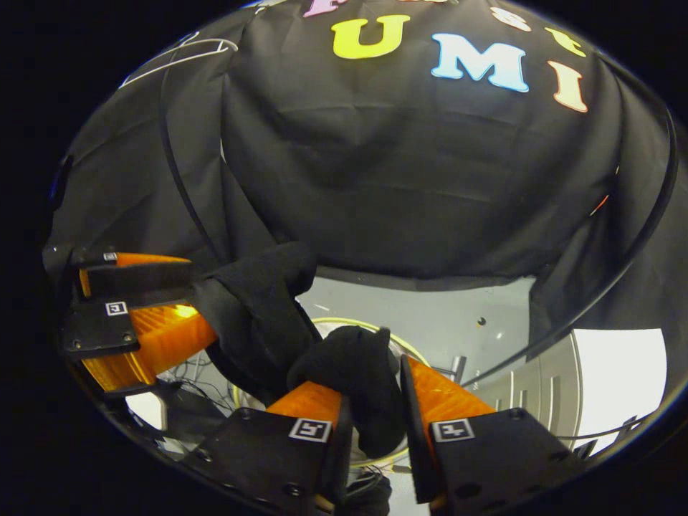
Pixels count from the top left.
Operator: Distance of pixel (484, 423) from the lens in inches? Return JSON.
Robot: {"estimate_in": 2.1}
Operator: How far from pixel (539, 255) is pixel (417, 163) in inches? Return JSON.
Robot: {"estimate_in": 30.2}
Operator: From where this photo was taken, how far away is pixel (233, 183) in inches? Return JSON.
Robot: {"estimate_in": 36.7}
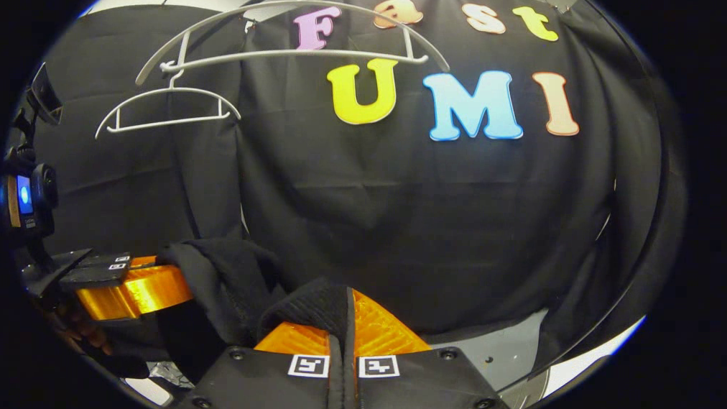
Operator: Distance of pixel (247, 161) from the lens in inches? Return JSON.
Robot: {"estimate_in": 39.4}
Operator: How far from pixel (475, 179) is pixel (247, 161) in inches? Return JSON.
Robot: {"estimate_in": 39.5}
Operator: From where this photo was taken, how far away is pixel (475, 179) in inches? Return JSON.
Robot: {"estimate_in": 29.8}
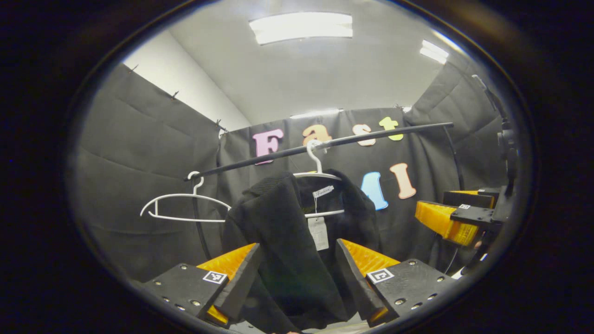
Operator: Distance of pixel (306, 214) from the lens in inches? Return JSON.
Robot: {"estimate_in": 14.4}
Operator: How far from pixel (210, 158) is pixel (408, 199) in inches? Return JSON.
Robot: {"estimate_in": 62.6}
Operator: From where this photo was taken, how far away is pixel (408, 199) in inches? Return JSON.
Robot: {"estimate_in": 29.1}
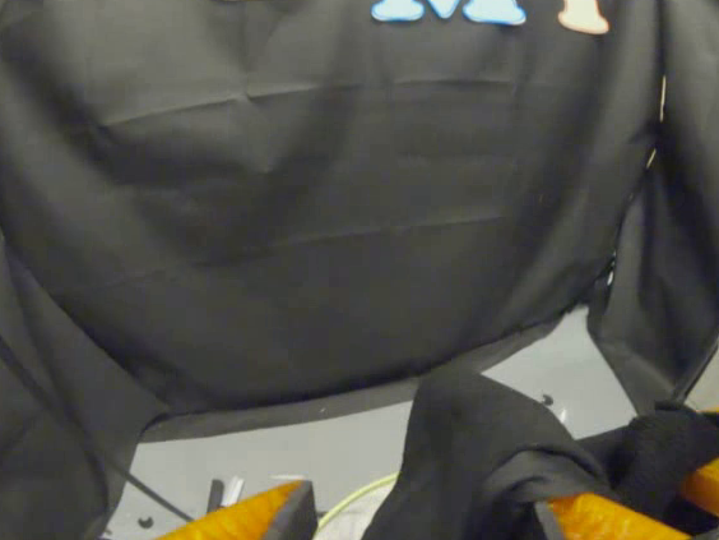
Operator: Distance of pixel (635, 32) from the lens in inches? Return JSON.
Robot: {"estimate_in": 24.1}
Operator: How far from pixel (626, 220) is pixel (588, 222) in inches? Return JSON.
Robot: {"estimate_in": 5.9}
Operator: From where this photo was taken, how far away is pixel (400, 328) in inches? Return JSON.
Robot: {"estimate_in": 41.6}
